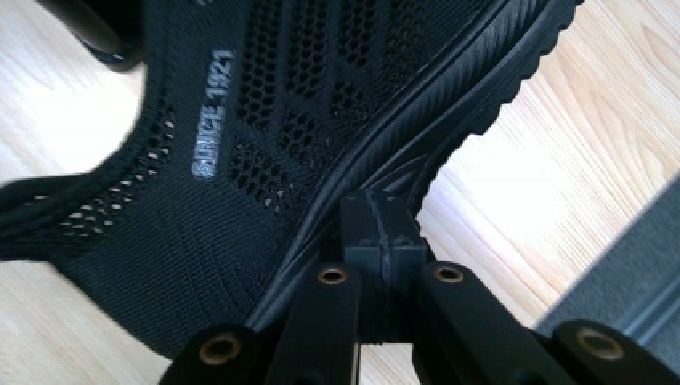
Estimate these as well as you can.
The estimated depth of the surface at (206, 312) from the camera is 16 centimetres.
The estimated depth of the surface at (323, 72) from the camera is 16 centimetres.
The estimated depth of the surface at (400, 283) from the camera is 8 centimetres.
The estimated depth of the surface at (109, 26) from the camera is 17 centimetres.
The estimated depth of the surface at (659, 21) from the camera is 22 centimetres.
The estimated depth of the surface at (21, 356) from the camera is 18 centimetres.
